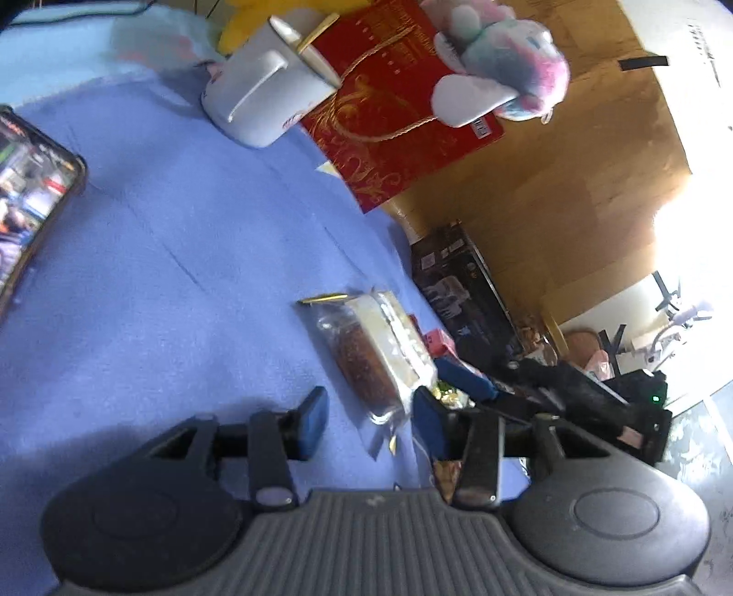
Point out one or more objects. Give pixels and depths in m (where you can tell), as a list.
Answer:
- white mug (261,101): 0.196 m
- pastel plush toy (500,69): 0.257 m
- clear snack packet (371,349)
- black box (463,294): 0.427 m
- red gift bag (394,106): 0.312 m
- phone (32,193)

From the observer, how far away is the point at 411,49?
0.898 ft

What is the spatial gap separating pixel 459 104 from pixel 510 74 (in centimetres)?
6.6

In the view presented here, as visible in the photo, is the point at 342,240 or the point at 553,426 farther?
the point at 342,240

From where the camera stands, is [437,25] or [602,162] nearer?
[437,25]

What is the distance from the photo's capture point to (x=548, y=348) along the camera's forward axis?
522 mm

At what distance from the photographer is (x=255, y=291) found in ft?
0.574

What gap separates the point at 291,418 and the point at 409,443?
0.153 meters

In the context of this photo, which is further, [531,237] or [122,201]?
[531,237]

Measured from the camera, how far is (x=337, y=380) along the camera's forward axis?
0.658ft

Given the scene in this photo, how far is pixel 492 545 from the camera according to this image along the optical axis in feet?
0.149

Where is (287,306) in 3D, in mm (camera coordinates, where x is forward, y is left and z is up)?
(193, 51, 4)

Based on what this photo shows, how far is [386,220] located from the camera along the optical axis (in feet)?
1.437

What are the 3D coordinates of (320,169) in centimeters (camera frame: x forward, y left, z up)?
(32.2, 5.5, 14.6)

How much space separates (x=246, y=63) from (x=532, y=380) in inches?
10.99

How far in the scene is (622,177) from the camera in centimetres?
40.3

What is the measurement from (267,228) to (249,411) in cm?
12.3

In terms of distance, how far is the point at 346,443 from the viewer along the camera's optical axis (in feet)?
0.587
